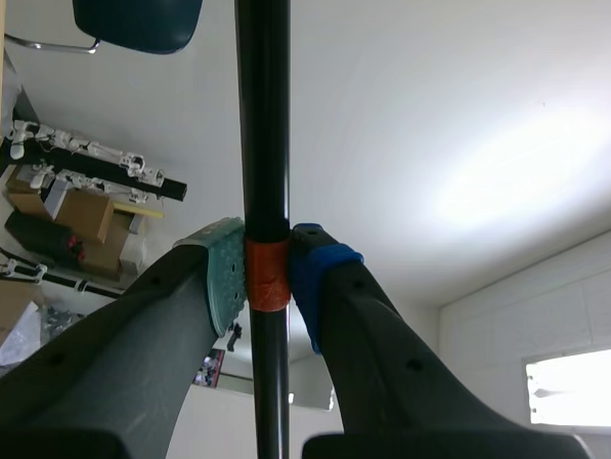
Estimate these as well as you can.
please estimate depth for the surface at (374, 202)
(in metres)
Approx. 1.808 metres.
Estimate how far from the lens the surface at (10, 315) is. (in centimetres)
Approx. 166.8 centimetres.
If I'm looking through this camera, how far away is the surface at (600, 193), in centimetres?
Approx. 147.8 centimetres.
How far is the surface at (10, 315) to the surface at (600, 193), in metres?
Approx. 2.403 metres.
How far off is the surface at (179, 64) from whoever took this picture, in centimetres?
Approx. 130.9 centimetres.
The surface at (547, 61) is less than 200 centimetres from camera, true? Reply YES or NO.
YES.
